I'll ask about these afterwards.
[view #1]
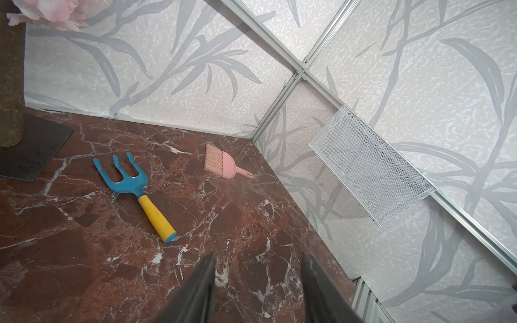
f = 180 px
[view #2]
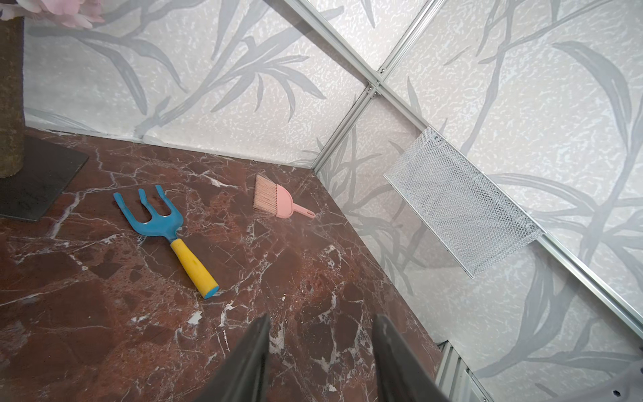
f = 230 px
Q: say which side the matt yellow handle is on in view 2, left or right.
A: left
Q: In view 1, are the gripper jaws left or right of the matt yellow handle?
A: right
